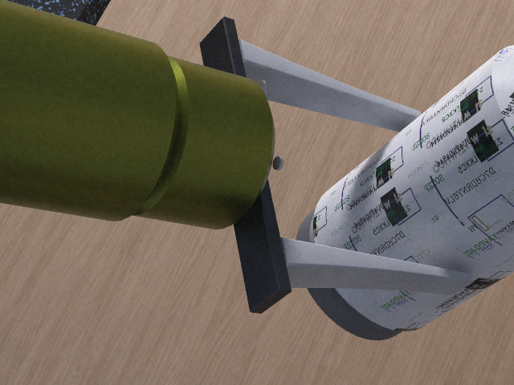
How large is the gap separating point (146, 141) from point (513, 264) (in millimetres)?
177

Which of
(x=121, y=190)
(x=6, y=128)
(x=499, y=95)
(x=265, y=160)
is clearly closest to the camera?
(x=6, y=128)

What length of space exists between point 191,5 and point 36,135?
1434mm

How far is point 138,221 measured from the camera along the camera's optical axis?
156.5cm

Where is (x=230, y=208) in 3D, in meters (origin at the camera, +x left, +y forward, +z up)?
(0.009, 0.358, -0.006)

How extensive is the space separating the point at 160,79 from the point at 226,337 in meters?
1.181

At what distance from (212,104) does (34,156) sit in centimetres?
6.7

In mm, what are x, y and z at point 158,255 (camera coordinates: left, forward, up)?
(150, 1541, -96)

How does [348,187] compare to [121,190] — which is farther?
[348,187]

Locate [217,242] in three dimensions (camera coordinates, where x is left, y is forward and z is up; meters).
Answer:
(0.061, 1.541, -0.077)

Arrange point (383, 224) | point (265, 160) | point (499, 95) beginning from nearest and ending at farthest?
1. point (265, 160)
2. point (499, 95)
3. point (383, 224)

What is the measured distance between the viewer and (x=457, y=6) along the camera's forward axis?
1.659 metres

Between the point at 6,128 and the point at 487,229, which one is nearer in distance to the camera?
the point at 6,128

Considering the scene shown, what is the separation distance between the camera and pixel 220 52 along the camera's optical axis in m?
0.402

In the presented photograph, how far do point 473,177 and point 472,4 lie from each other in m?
1.328

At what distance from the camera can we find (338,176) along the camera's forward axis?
5.131ft

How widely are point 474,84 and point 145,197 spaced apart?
14.7 centimetres

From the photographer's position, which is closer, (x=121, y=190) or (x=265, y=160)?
(x=121, y=190)

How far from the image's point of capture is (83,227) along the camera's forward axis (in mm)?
1570

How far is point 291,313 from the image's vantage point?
1.489m

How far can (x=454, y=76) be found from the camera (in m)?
1.611

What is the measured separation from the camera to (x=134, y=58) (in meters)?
0.328

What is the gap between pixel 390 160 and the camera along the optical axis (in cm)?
43.1
